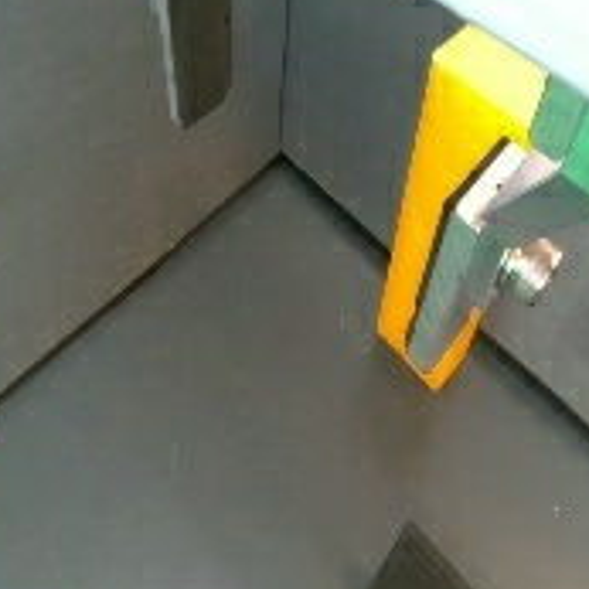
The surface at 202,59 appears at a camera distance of 5.9 inches.
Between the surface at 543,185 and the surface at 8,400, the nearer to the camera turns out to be the surface at 543,185.
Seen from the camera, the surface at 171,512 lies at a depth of 11.2 inches.
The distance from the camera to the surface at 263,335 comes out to 13.5 inches.
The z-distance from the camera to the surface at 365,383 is 12.9 inches.
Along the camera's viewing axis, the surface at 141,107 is 13.7 inches out.
